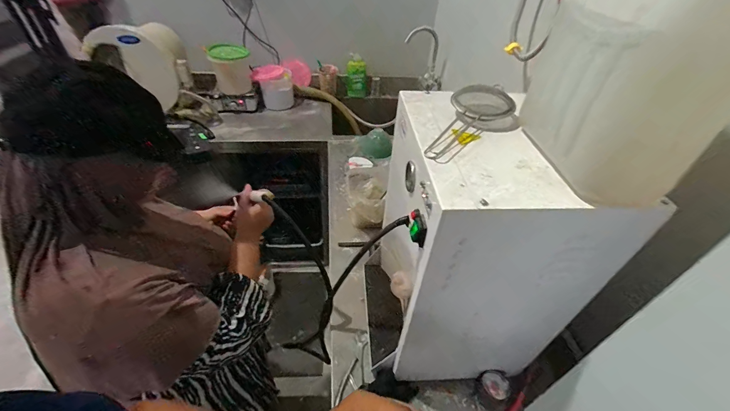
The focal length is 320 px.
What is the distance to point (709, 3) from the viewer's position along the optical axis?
0.240 metres

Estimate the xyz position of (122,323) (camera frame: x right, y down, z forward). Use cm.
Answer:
(-36.5, 17.8, 48.1)

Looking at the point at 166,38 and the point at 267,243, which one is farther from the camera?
the point at 267,243

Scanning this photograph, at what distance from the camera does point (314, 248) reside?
1840 millimetres

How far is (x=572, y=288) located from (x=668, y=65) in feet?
1.071

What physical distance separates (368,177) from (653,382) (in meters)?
0.783

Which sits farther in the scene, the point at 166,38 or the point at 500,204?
the point at 166,38

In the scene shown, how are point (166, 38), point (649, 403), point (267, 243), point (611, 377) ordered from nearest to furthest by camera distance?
point (649, 403) → point (611, 377) → point (166, 38) → point (267, 243)

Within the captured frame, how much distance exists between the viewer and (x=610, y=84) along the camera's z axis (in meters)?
0.306

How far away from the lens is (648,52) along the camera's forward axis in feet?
0.905

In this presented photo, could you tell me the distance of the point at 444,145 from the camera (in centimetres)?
44.1

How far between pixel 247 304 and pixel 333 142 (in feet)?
2.818

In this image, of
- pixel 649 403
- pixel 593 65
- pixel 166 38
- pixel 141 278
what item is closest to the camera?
pixel 593 65

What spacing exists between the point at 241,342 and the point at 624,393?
614 mm

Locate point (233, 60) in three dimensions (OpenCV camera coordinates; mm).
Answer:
(-595, -651, 1443)

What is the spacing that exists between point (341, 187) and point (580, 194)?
0.814 m

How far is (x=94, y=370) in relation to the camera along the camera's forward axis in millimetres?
484

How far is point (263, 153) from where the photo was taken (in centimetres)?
137.1

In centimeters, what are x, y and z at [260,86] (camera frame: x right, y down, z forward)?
(-47.3, -54.1, 145.6)

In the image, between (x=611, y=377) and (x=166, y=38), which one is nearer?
(x=611, y=377)

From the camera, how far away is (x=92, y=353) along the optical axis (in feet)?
1.560

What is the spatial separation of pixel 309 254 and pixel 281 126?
2.528ft

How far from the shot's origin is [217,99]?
1.421 m
